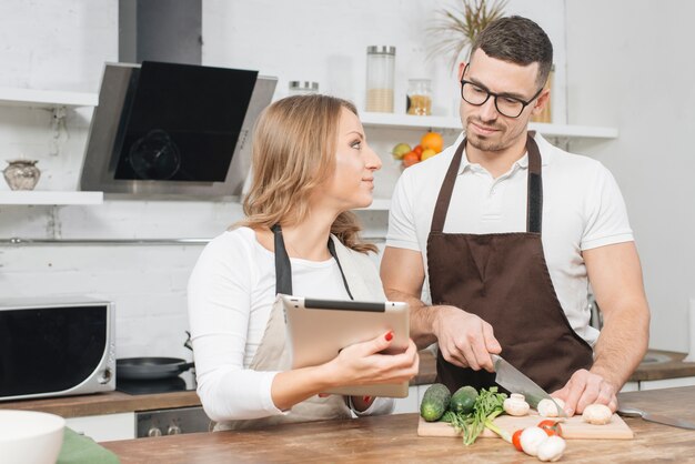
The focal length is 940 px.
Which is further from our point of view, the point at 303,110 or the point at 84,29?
the point at 84,29

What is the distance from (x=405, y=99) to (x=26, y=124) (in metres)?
1.62

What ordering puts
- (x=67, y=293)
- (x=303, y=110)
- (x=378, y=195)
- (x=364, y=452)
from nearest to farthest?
(x=364, y=452)
(x=303, y=110)
(x=67, y=293)
(x=378, y=195)

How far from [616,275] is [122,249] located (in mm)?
1922

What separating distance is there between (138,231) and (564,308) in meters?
1.77

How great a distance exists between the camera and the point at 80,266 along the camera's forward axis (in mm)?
3486

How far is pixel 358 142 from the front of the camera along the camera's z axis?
2.16 metres

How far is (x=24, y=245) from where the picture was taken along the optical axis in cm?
339

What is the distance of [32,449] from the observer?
44.3 inches

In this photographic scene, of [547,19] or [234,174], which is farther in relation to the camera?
[547,19]

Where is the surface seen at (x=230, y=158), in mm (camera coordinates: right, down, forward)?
(-446, -281, 3594)

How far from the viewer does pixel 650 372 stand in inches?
139

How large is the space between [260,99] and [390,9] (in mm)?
904

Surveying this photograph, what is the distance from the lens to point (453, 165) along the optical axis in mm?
2627

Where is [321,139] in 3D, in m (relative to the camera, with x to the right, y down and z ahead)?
(-0.06, -0.21, 2.11)

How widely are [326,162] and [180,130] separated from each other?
1.45 metres

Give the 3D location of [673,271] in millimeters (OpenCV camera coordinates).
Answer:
(1377, 166, 3988)

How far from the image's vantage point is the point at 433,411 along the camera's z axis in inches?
73.0

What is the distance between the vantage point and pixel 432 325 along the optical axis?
2289mm

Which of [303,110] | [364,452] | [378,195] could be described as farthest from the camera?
[378,195]

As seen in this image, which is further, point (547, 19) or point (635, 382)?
point (547, 19)

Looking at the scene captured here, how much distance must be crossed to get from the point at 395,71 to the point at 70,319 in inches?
74.1

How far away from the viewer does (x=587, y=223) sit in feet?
8.10
